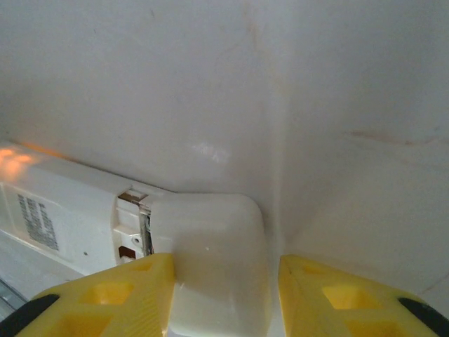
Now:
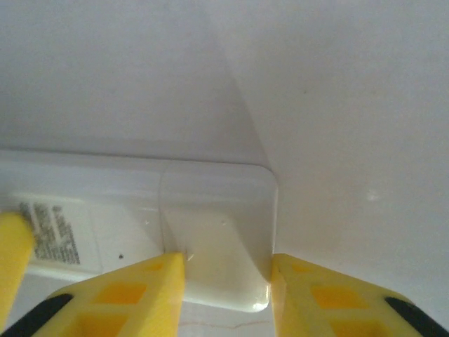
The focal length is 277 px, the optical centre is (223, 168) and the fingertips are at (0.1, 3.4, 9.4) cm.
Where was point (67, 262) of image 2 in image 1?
[50, 246]
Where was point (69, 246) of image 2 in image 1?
[51, 235]
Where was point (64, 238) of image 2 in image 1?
[47, 229]
